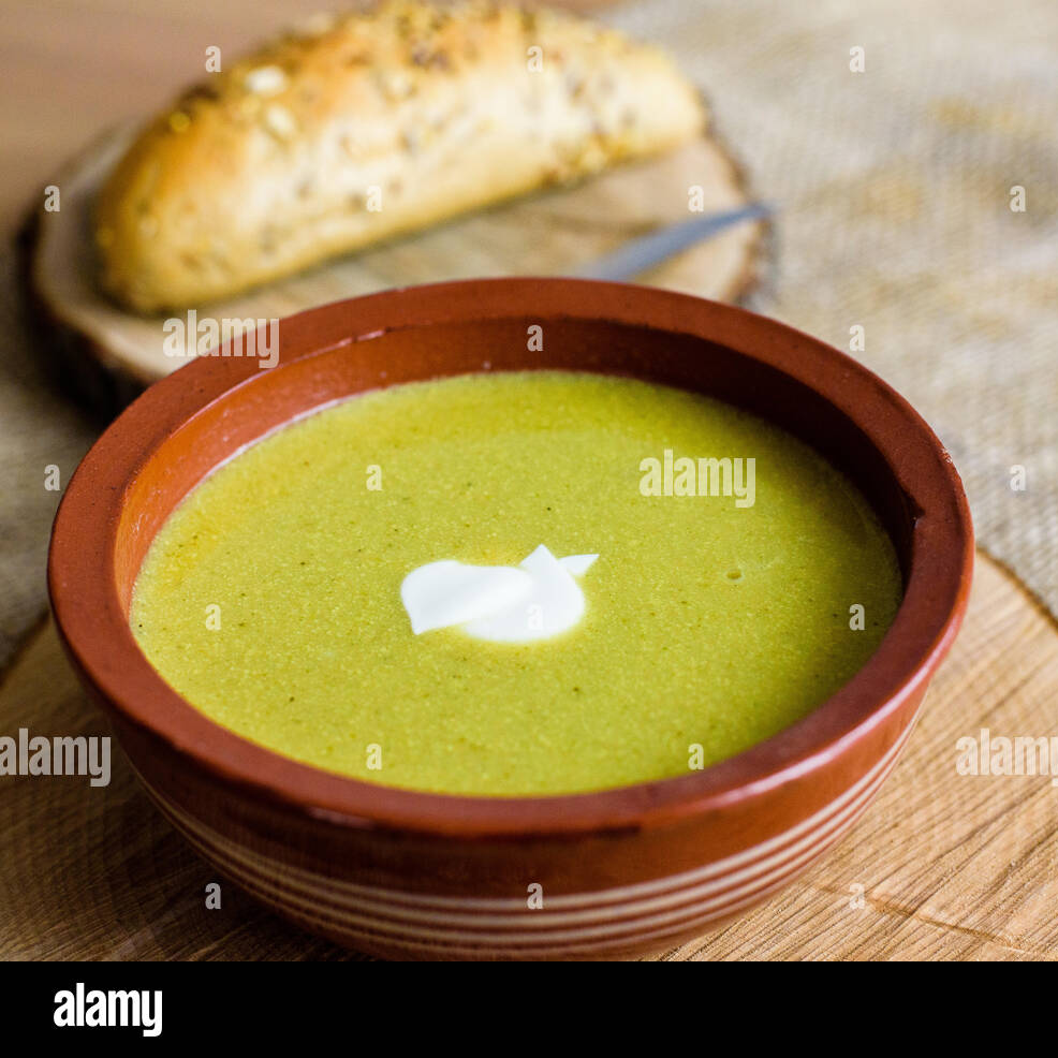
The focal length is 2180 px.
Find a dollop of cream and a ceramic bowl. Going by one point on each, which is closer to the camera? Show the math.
Dollop of cream: at (498, 598), depth ≈ 37.8 cm
Ceramic bowl: at (510, 845), depth ≈ 32.4 cm
Depths: 32.4 < 37.8
Closer: ceramic bowl
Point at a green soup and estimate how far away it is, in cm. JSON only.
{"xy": [494, 495], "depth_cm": 41.1}
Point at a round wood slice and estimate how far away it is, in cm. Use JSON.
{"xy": [405, 261], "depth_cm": 59.0}
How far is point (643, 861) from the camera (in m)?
0.332
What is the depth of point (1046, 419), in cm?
56.7
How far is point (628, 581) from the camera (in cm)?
38.5
